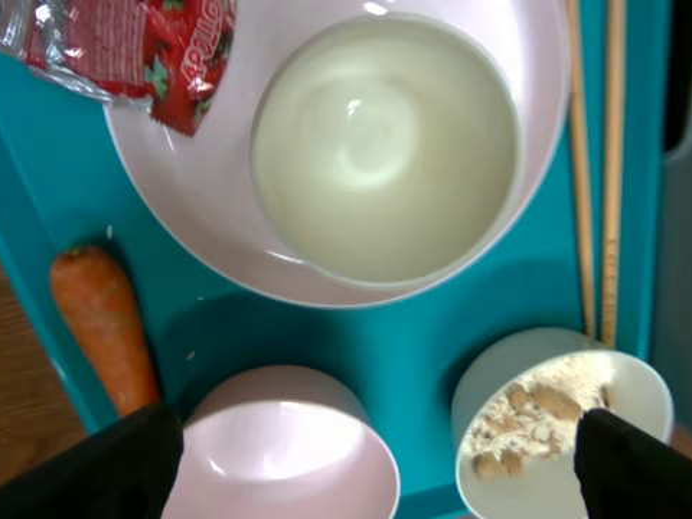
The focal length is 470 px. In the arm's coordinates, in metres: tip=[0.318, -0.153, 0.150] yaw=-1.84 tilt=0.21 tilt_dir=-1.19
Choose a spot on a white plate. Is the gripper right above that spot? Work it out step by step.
White plate: pixel (188, 172)
Where the gripper would land: (330, 235)
Error right in the image ~ -0.061 m
Error up in the image ~ 0.033 m
Image right, in the arm's axes = (cos(yaw), sin(yaw)) = (cos(-1.84), sin(-1.84)) = (-0.266, -0.964)
Image up, in the arm's axes = (-sin(yaw), cos(yaw)) = (0.964, -0.266)
Move = error right * image right + error up * image up = -0.061 * (-0.266, -0.964) + 0.033 * (0.964, -0.266) = (0.048, 0.050) m
New position = tip + move = (0.318, -0.153) + (0.048, 0.050) = (0.366, -0.103) m
Distance to move = sqrt(0.048**2 + 0.050**2) = 0.069 m
Lined up (within 0.02 m)? 0.069 >= 0.02, so no
